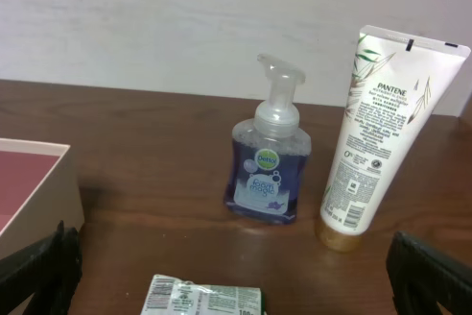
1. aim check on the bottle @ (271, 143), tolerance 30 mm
No.
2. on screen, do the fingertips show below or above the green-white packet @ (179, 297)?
Above.
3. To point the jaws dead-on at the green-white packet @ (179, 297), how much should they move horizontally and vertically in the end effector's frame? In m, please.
Left: 0.038 m, down: 0.122 m.
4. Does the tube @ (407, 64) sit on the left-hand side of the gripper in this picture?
No.
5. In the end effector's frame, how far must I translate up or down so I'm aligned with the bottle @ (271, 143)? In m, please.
Down: 0.051 m.
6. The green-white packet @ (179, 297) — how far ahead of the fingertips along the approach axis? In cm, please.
8.2 cm.
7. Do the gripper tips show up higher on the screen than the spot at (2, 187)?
No.
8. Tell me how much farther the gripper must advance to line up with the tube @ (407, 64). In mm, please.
163 mm.
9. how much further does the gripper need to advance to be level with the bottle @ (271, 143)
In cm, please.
18.9 cm.
